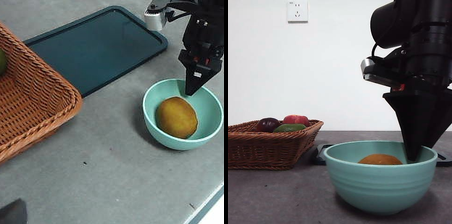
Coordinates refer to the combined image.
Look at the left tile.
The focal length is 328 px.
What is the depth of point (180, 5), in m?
0.449
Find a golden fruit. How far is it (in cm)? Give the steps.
Location: (176, 116)
Edge pixels: (160, 102), (192, 133)
Size in the image = sqrt((192 - 160)**2 + (133 - 102)**2) = 45 px
Actual size ~ 6.7 cm
Depth = focal length * actual size / size in the image = 328 * 6.7 / 45 = 48.8 cm
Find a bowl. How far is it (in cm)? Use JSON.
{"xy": [209, 127], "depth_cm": 49.2}
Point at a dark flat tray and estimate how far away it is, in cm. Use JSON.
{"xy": [93, 46], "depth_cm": 61.6}
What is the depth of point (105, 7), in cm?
70.5
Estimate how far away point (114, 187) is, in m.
0.442
